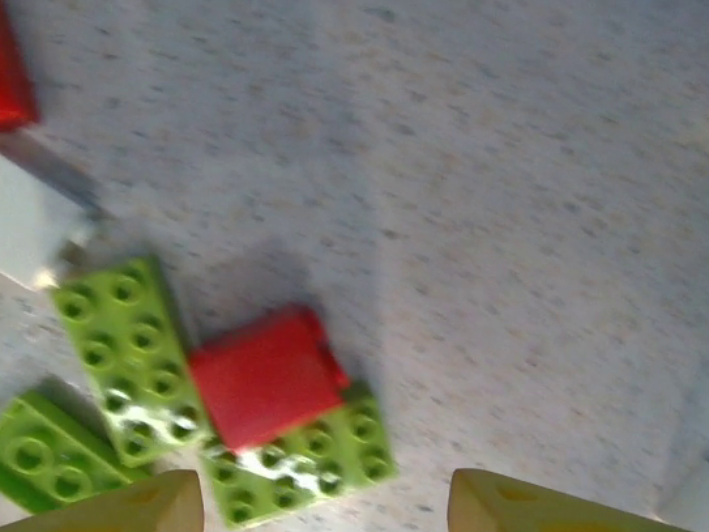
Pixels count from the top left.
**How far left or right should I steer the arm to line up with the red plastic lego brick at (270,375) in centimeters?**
left 1.6 centimeters

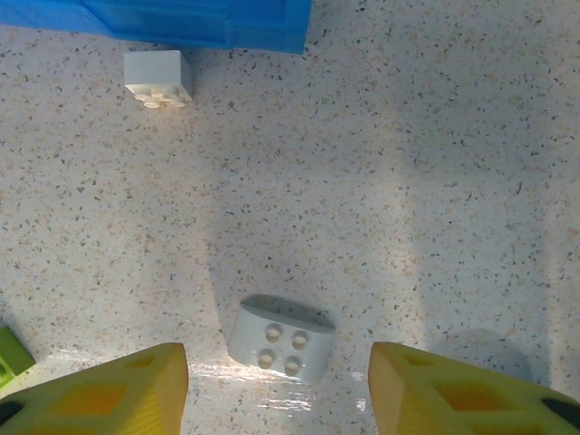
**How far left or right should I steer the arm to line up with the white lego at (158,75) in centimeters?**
left 6.5 centimeters

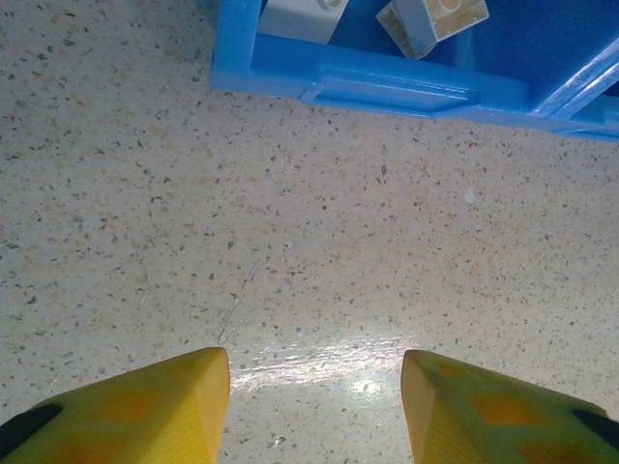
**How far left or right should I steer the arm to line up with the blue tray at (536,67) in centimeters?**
right 9.8 centimeters

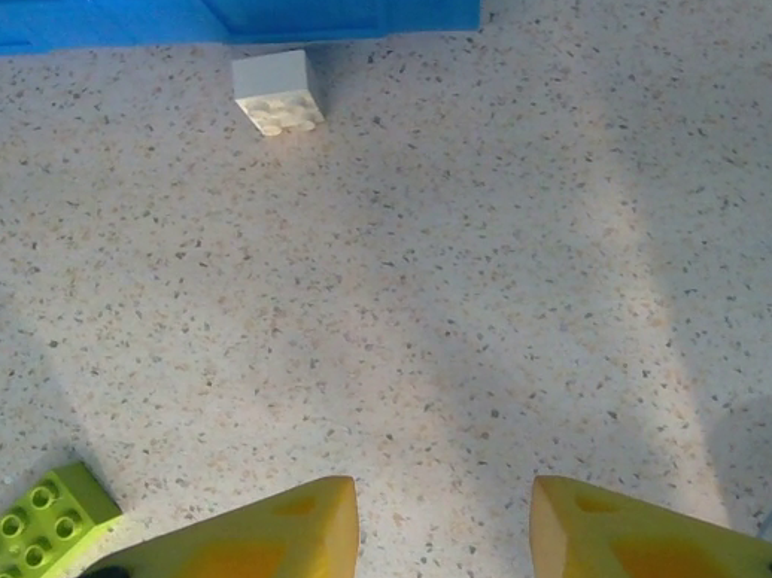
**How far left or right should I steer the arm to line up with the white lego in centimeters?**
left 6.9 centimeters

